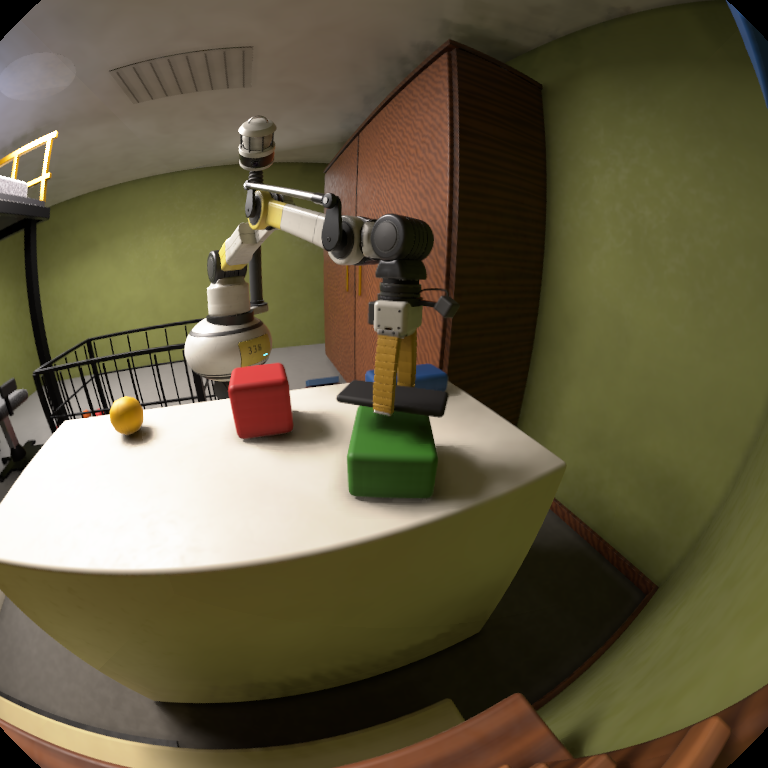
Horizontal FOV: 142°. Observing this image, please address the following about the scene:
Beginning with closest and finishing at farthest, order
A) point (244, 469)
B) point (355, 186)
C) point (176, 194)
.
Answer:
point (244, 469), point (355, 186), point (176, 194)

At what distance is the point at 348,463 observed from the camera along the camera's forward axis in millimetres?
458

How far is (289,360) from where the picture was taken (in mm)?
3811

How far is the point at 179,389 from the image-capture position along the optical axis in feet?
9.47

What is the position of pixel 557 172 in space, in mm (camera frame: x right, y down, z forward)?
(880, -1073, 1144)

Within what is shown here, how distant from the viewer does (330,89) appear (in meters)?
1.61

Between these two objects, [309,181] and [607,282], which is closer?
[607,282]

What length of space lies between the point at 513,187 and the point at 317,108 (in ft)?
6.74

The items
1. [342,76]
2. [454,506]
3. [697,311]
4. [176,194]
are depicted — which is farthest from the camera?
[176,194]

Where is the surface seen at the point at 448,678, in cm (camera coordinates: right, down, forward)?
(22.5, 102.9, 71.9)

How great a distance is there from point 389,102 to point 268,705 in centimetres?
303.6

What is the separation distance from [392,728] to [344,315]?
9.418ft

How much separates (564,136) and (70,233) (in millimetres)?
5574

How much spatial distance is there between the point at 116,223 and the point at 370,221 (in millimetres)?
4682

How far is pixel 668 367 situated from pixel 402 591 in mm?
1235

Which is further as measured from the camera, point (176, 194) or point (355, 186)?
point (176, 194)

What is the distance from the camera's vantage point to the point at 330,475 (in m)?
0.54

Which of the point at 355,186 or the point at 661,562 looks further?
the point at 355,186

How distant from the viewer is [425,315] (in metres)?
1.46

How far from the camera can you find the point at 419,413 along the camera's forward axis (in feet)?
1.56

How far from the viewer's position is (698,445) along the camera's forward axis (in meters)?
0.74

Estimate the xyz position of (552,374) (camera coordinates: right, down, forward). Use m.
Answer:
(0.890, -0.050, 1.474)

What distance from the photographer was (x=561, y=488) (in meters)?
1.46
